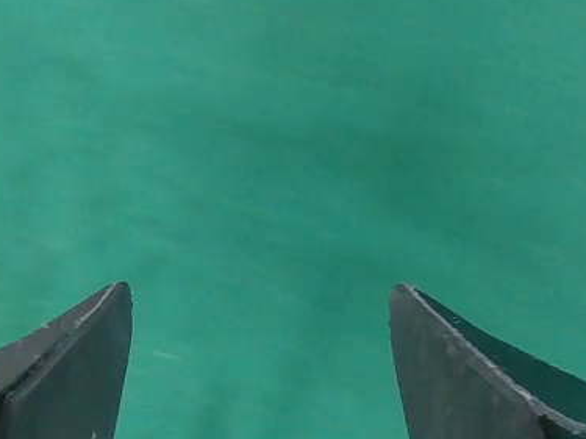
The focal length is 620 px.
- camera-to-surface at x=399, y=25 distance: 20 cm
- the surface at x=164, y=264 behind the surface at x=242, y=25 (depth): 3 cm
- the surface at x=410, y=22 or the surface at x=275, y=283 farther away: the surface at x=275, y=283
- the surface at x=513, y=360 z distance from camera: 10 cm
